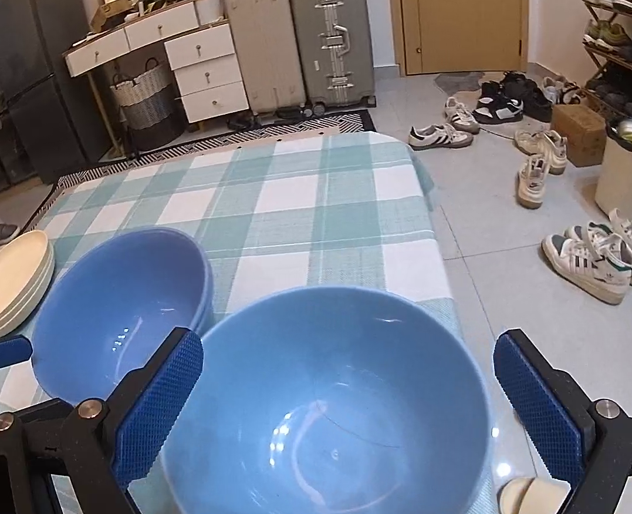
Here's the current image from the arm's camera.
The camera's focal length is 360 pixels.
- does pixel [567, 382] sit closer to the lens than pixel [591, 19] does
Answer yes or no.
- Yes
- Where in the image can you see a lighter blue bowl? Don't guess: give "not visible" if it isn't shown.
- [325, 420]
